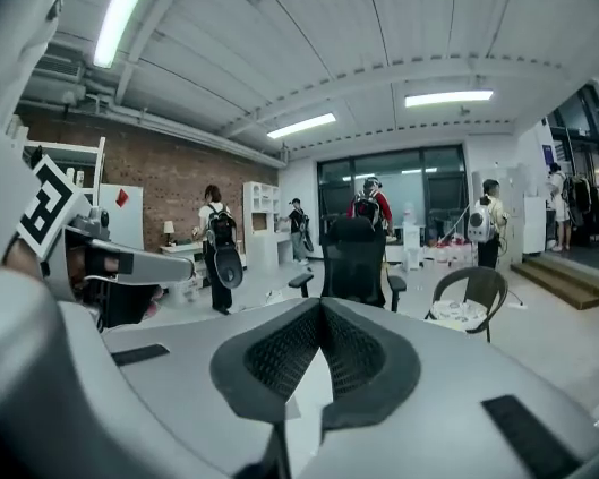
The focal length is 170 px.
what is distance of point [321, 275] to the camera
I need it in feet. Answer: Looks like 10.5 ft.
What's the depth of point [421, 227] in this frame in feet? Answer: 9.9 ft, roughly.
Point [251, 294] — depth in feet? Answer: Somewhere near 8.3 ft.
